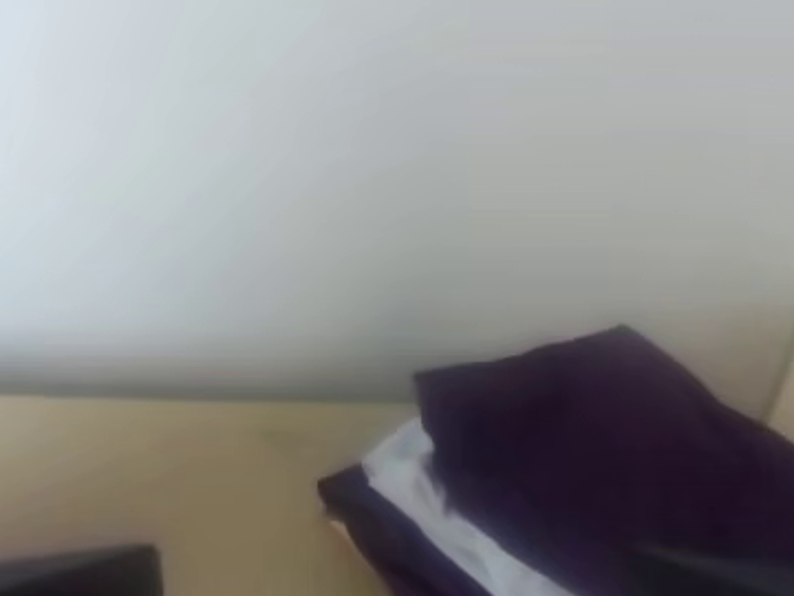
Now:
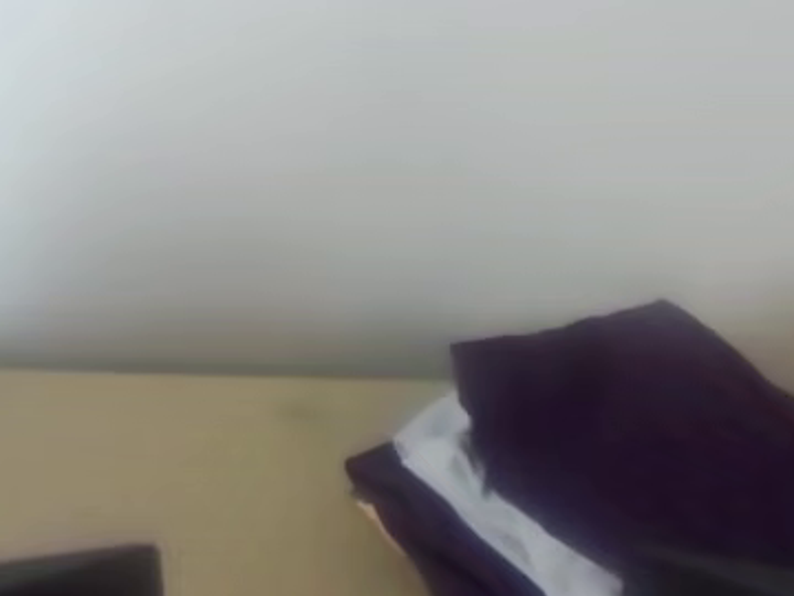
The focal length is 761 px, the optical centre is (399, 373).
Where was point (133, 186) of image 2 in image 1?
[113, 216]
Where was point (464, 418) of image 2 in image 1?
[426, 441]
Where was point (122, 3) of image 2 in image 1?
[102, 38]
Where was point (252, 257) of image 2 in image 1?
[228, 285]
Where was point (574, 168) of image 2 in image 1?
[540, 197]
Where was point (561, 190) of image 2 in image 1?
[527, 218]
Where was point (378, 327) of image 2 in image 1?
[350, 352]
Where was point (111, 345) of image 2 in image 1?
[92, 370]
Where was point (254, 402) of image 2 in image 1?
[231, 427]
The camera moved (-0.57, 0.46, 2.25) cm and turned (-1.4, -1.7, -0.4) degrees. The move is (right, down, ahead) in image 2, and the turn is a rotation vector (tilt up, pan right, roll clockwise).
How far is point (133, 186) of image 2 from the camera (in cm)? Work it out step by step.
Match in image 1: (113, 216)
Lens distortion: too large to triangulate
Depth ≈ 63.2 cm
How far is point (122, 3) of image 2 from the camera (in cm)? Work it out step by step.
Match in image 1: (102, 38)
Lens distortion: too large to triangulate
Depth ≈ 53.6 cm
